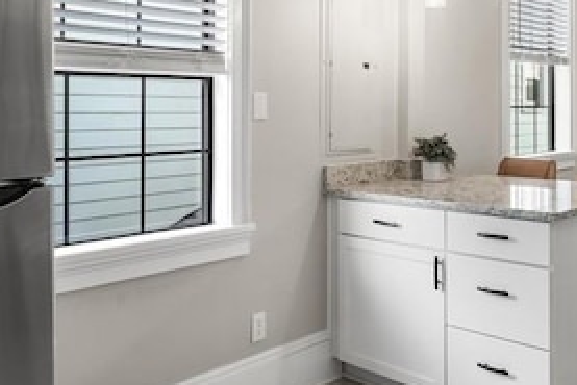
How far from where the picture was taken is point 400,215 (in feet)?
9.36

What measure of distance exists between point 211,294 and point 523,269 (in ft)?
4.09

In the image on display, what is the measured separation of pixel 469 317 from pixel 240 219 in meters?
1.02

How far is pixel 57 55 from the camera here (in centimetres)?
231

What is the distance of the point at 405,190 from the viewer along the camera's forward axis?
2974 mm

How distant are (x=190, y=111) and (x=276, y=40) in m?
0.48

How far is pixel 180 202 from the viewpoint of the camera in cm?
284

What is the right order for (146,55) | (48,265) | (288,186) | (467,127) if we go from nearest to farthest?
(48,265) → (146,55) → (288,186) → (467,127)

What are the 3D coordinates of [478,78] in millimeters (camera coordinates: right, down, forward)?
(1139, -685, 3820)

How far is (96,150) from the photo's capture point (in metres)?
2.58

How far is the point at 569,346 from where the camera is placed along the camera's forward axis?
2.43 meters

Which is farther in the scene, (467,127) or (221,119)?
(467,127)

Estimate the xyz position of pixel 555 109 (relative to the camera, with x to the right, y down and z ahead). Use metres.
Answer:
(2.03, -0.62, 4.76)

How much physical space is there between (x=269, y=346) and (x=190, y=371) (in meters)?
0.39

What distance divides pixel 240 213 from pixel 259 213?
10cm

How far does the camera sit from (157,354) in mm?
2710

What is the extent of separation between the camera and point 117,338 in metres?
2.60

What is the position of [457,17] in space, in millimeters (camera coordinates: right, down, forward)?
(969, -1007, 3640)

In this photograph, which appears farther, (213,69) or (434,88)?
(434,88)

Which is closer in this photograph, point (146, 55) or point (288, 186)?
point (146, 55)

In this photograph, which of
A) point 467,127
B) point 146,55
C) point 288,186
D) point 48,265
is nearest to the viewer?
point 48,265

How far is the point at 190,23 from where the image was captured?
2644 millimetres

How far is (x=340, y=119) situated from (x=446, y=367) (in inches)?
48.3
